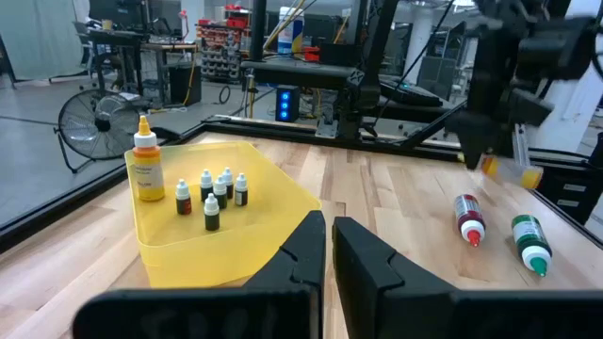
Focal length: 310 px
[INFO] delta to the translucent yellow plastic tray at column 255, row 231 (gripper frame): left 6.3 cm; down 11.6 cm; forward 19.1 cm
